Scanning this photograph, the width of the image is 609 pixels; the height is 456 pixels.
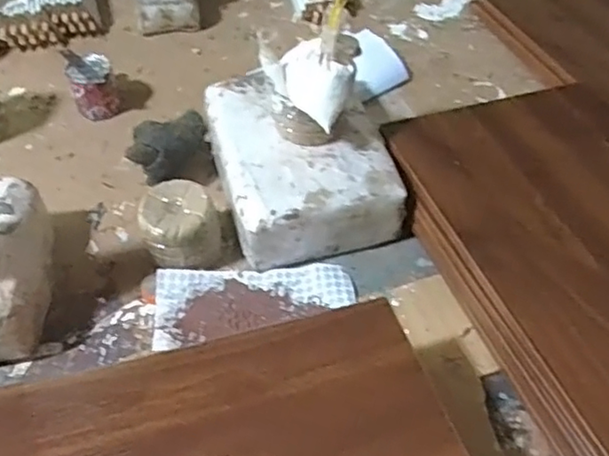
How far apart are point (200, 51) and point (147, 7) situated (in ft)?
0.360

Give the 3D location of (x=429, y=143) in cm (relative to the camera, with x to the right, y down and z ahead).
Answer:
(16.2, -11.0, 80.9)

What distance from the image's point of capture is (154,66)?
105.9 cm

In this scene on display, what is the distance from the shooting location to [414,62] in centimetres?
107.7

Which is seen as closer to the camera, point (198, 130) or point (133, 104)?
point (198, 130)

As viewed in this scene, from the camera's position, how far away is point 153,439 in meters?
0.488

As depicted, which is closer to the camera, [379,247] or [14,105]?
[379,247]

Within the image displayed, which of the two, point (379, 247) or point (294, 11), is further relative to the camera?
point (294, 11)

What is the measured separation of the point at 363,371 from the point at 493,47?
0.781 meters

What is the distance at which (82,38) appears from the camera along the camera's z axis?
1075 mm

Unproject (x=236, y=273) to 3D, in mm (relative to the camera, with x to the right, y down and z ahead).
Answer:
(-83, 56, 764)

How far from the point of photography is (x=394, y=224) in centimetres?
78.2

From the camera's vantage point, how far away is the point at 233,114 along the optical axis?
2.691 ft

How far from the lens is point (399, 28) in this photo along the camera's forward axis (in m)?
1.134

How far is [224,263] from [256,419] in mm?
330

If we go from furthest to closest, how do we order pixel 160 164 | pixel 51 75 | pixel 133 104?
pixel 51 75 → pixel 133 104 → pixel 160 164

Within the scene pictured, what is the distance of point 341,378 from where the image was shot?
1.683 feet

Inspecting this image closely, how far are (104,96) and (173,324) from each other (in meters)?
0.403

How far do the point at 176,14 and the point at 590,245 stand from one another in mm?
756

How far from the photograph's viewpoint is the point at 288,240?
28.52 inches

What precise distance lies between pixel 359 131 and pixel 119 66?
1.563 feet

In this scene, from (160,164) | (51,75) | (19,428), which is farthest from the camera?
(51,75)

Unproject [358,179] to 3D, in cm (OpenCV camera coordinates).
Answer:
(6.4, -5.7, 73.8)
